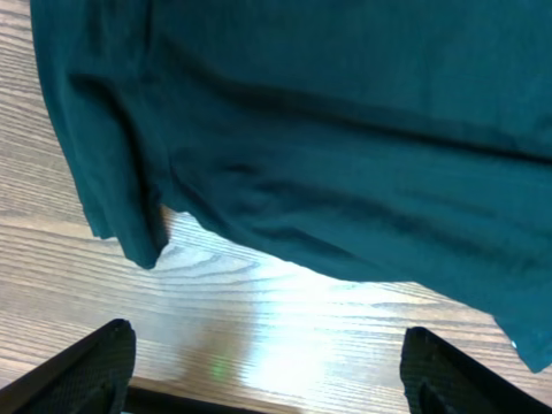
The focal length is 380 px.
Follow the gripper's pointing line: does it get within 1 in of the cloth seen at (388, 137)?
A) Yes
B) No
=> B) No
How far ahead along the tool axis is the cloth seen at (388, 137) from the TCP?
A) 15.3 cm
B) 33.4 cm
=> A) 15.3 cm
